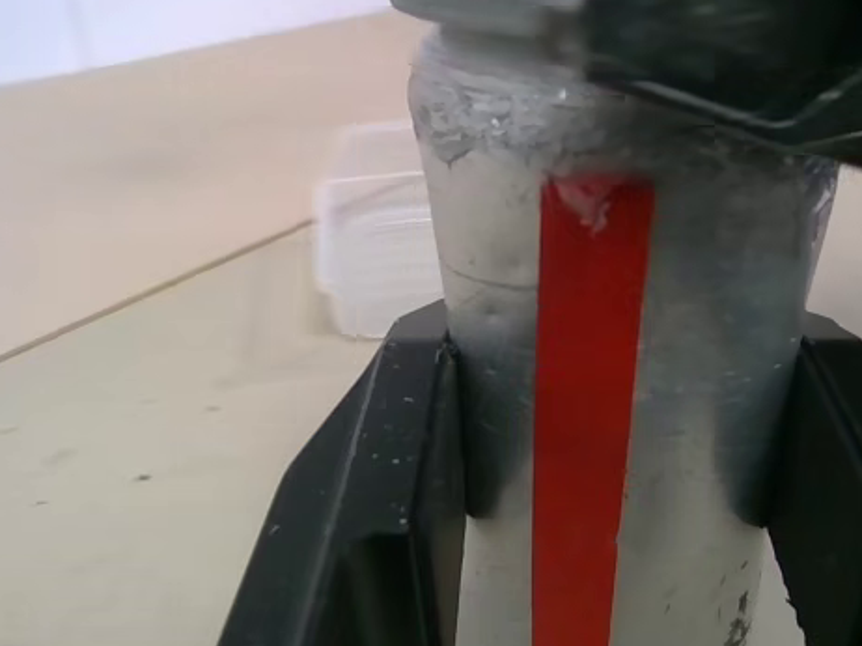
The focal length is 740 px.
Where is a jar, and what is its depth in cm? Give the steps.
Pixel: (599, 441)
Edges: (449, 318), (806, 287)
Apparent size = sqrt((806 - 449)^2 + (318 - 287)^2) = 358 px
Real size ≈ 3.6 cm
Depth = focal length * real size / apparent size = 740 * 3.6 / 358 = 7.4 cm
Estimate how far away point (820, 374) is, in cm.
7.5
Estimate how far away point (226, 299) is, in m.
0.272
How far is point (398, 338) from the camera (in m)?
0.081
